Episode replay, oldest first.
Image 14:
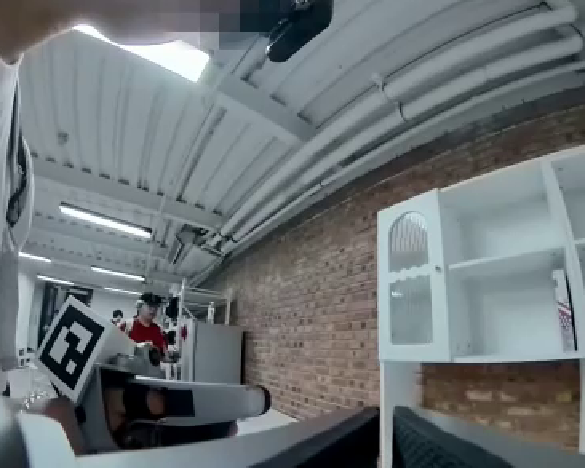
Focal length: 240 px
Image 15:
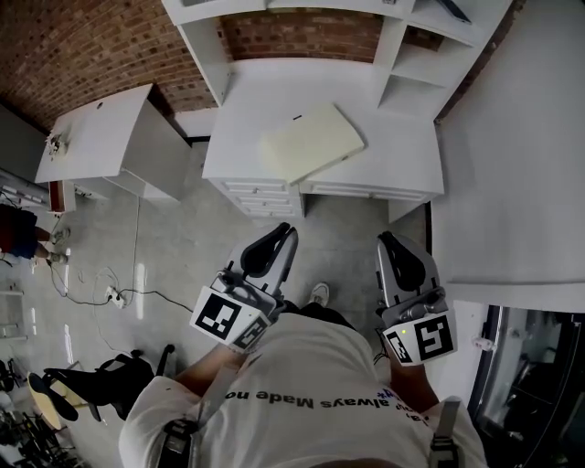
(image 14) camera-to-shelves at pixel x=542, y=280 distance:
54 cm
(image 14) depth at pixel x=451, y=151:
116 cm
